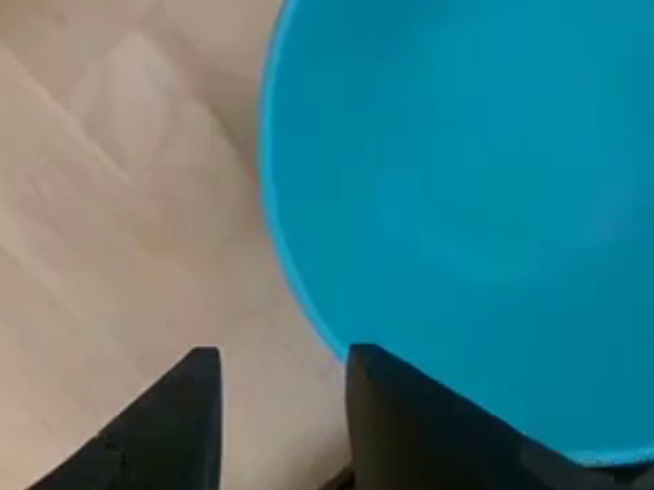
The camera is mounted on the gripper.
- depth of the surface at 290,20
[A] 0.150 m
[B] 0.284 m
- A
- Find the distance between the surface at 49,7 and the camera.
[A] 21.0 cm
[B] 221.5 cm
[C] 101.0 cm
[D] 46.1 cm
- A
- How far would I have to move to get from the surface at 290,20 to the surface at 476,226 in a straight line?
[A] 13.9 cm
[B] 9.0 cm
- B
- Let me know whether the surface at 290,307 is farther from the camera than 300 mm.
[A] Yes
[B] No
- B
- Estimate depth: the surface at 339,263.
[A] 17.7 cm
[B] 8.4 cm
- A
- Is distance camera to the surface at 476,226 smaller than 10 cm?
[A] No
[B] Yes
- A
